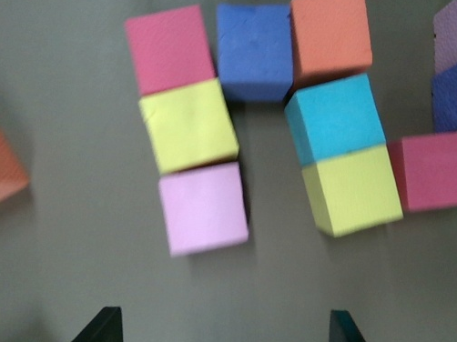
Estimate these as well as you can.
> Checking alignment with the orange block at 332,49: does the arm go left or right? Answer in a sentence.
To center on the orange block at 332,49, the arm must translate right.
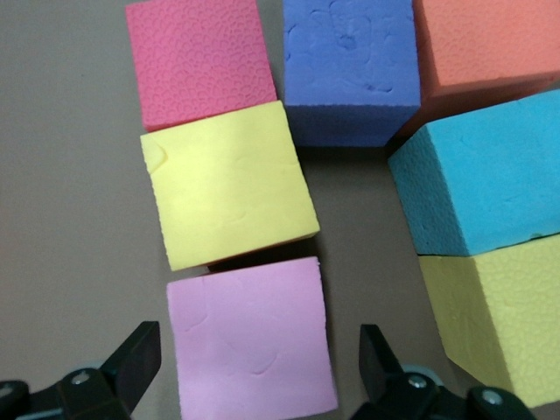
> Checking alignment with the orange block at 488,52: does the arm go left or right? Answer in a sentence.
To center on the orange block at 488,52, the arm must translate right.
